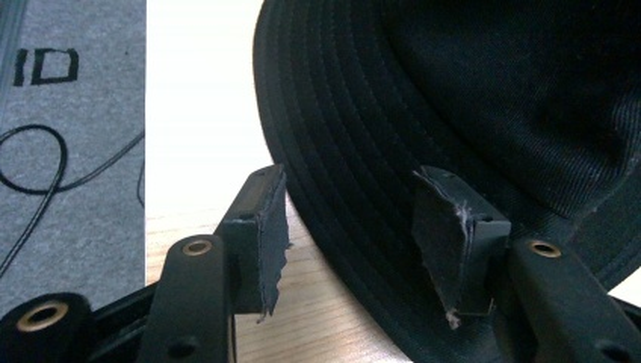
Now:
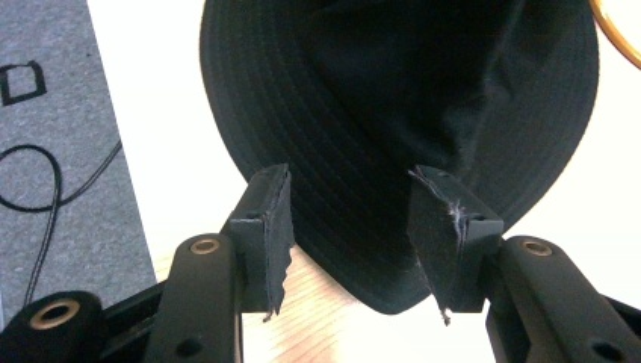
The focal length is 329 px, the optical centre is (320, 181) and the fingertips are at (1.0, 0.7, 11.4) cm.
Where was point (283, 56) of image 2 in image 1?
[355, 43]
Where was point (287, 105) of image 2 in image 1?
[352, 96]
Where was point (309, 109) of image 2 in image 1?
[379, 103]
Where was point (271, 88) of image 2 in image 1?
[334, 76]
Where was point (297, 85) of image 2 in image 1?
[368, 75]
